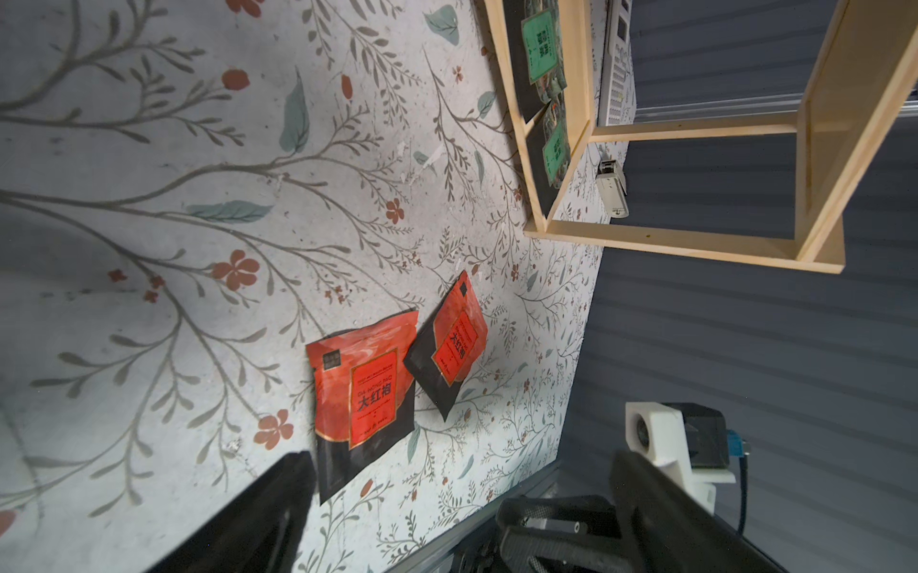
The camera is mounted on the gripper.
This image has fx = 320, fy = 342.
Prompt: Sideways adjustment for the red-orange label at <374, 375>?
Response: The off-center distance of the red-orange label at <374, 375> from the gripper centerline is 5.1 cm left.

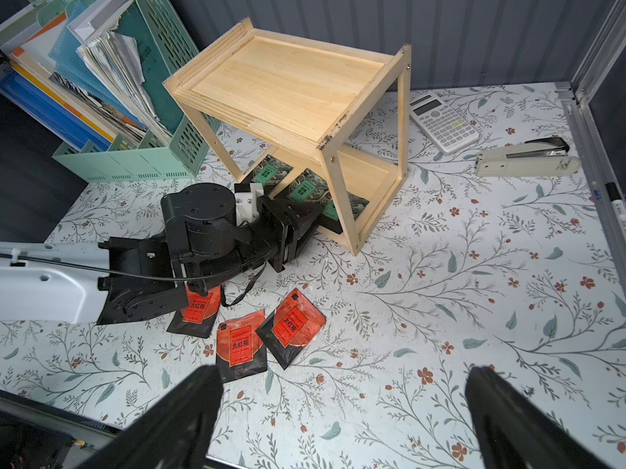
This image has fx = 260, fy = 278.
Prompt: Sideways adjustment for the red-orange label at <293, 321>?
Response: The off-center distance of the red-orange label at <293, 321> from the gripper centerline is 8.5 cm left.

